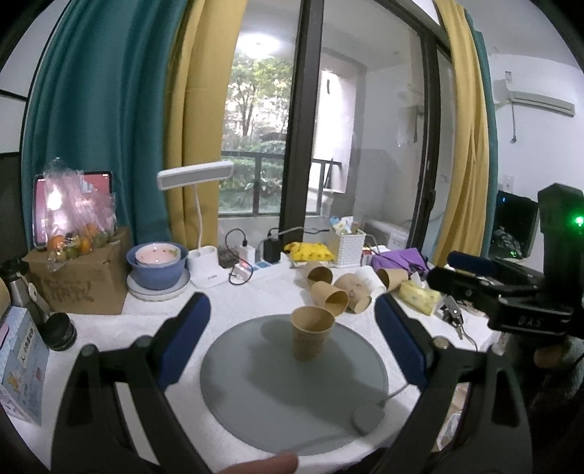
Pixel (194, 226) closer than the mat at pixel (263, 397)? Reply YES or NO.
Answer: NO
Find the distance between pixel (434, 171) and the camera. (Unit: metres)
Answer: 1.112m
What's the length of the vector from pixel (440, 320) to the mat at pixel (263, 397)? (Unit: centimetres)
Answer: 47.4cm
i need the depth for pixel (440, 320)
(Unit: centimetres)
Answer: 46.2cm
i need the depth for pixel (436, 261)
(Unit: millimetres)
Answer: 1156mm
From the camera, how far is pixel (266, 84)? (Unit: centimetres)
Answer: 68.8cm
